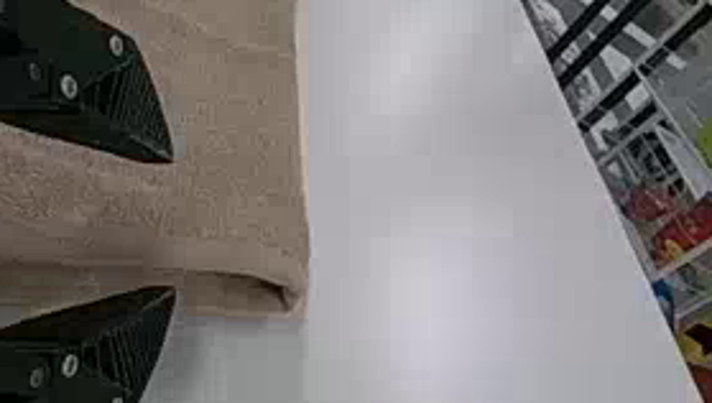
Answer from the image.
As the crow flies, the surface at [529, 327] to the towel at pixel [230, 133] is 22.8 centimeters.
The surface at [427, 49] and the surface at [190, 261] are 39.5 centimeters apart.
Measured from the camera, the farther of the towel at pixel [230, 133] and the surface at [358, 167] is the surface at [358, 167].
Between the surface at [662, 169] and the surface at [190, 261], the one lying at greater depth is the surface at [662, 169].
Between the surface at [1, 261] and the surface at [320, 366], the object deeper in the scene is the surface at [320, 366].
